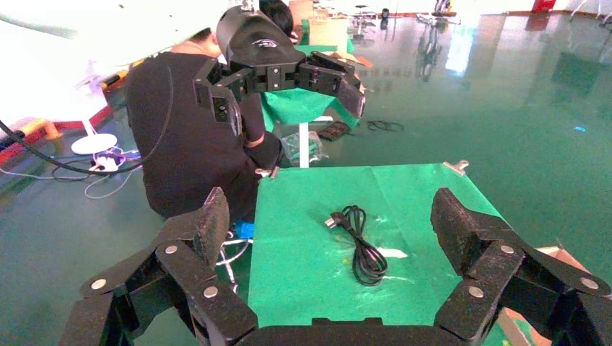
Operator: Quick one: depth of the surface at <213, 133>? Measure in feet. Roughly is fine.
Robot: 3 feet.
Operator: I want the one farther from the camera, the surface at <363, 29> or the surface at <89, 145>.
Robot: The surface at <363, 29> is the farther one.
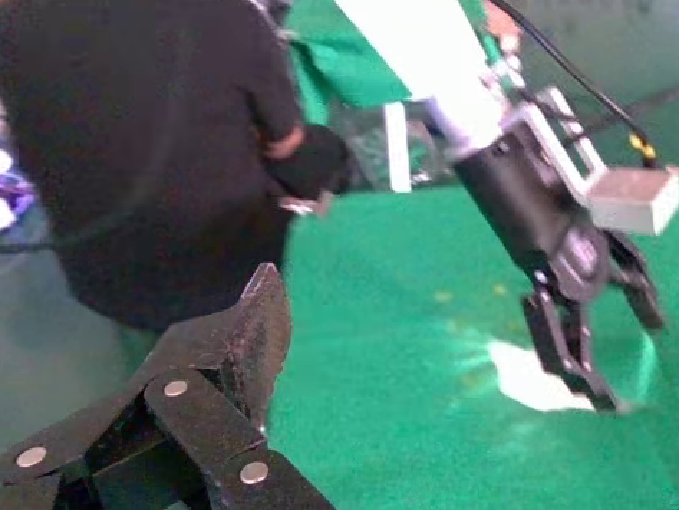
Operator: Quick one: depth of the surface at <648, 10>? Measure in feet. Roughly is fine.
Robot: 11 feet.
Operator: I want the one farther from the camera, the surface at <116, 292> or the surface at <280, 323>.
Robot: The surface at <116, 292> is the farther one.
